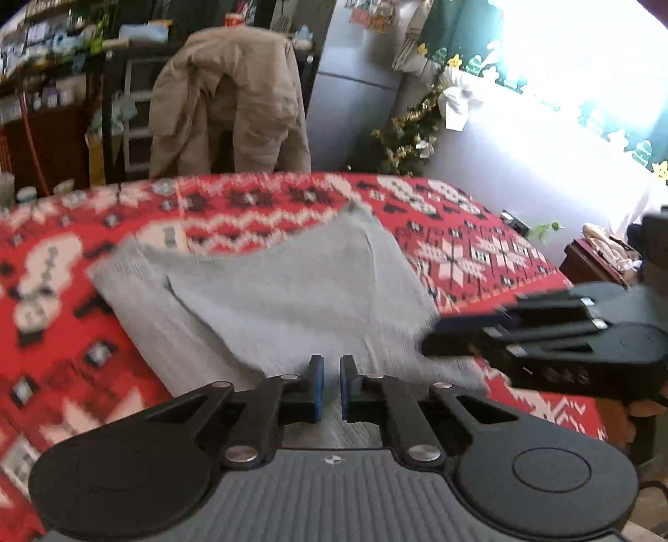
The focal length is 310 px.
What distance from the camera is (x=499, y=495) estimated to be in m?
0.043

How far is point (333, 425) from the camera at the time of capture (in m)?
0.163

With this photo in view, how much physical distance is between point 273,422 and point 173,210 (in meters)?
0.315

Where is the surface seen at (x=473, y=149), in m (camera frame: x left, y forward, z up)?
(-0.645, 1.227, 0.651)

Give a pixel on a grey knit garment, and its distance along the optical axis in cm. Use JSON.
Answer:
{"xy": [288, 292], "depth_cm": 22.7}

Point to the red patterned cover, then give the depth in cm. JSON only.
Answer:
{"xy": [468, 250], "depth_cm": 39.6}

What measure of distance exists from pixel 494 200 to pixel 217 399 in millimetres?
1427

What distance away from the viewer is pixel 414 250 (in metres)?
0.359

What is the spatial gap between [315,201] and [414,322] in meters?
0.231

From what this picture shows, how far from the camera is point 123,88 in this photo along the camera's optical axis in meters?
1.080

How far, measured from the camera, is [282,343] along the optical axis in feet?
0.607

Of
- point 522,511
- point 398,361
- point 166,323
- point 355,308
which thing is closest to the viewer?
point 522,511

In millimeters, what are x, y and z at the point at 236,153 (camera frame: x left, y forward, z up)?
(333, 949, 467)

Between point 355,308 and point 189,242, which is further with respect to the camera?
point 189,242

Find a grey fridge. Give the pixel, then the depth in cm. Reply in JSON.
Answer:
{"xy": [355, 92], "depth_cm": 137.2}

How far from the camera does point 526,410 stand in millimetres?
212

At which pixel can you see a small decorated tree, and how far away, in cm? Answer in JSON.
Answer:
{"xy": [409, 138], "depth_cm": 137.5}

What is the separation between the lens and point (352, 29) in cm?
110.2

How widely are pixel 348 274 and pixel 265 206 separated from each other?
166 millimetres

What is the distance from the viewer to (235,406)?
8.1 centimetres

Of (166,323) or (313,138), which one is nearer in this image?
(166,323)
